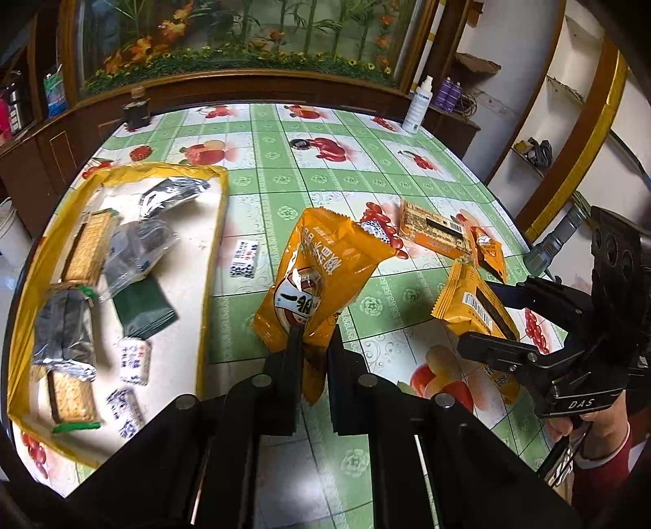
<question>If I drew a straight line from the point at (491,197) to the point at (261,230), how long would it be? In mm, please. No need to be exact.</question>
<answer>484mm</answer>
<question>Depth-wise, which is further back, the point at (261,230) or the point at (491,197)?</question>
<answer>the point at (491,197)</answer>
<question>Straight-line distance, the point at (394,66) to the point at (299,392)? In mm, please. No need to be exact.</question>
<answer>1573mm</answer>
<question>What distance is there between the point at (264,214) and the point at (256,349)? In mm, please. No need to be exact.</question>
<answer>151mm</answer>
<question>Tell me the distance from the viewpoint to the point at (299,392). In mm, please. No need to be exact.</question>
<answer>77mm</answer>
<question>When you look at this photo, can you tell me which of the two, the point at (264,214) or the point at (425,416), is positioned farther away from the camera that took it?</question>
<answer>the point at (264,214)</answer>
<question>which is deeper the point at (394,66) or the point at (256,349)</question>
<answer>the point at (394,66)</answer>
